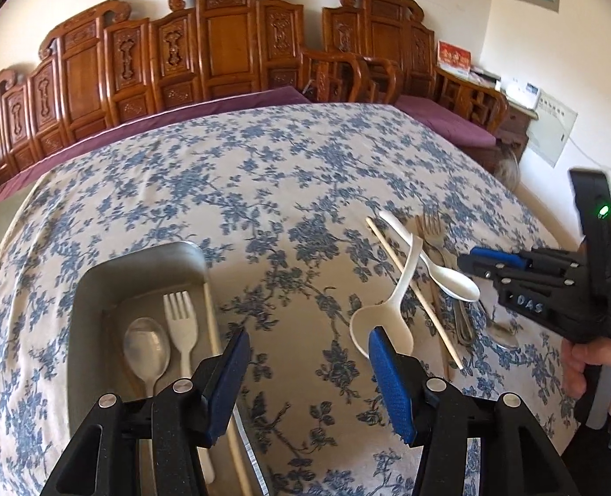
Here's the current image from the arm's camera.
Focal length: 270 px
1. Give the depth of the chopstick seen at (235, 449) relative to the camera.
14.3 centimeters
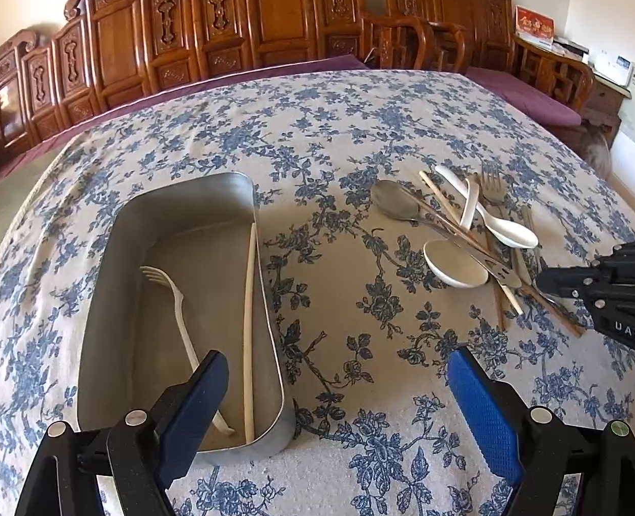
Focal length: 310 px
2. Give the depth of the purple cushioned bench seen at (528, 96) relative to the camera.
86.7 centimeters
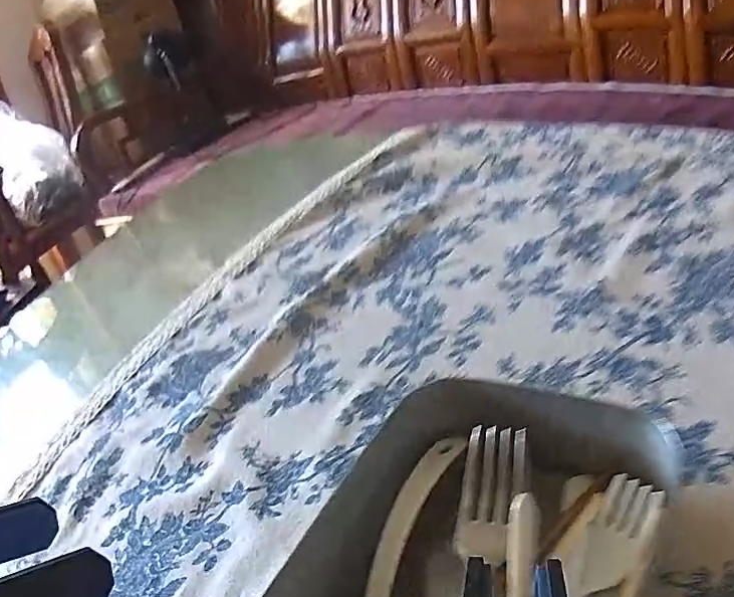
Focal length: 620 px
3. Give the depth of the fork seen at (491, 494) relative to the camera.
24.2 centimeters
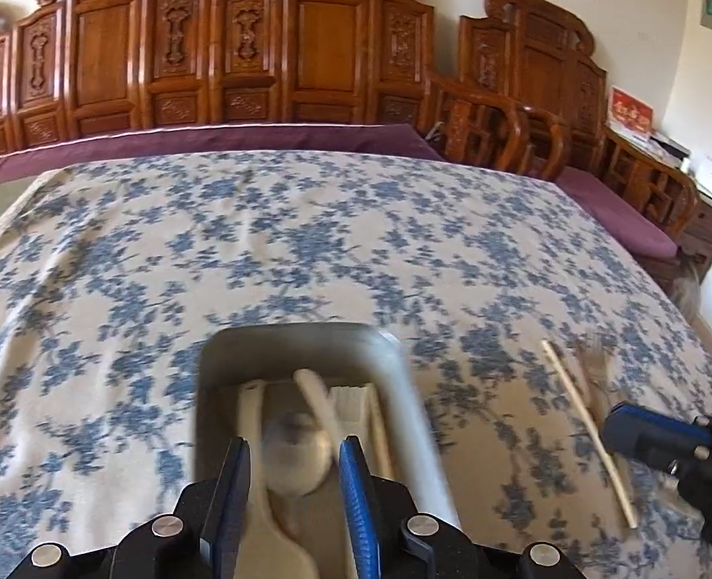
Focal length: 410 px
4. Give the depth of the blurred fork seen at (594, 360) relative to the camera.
35.9 centimeters
